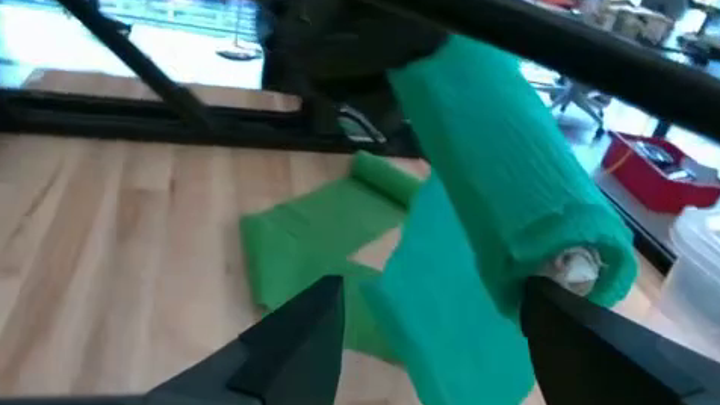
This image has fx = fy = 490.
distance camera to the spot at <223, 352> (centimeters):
7.1
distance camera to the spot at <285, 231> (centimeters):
47.3
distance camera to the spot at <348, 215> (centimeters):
52.1
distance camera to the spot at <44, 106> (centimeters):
56.6
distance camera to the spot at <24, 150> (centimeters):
51.2
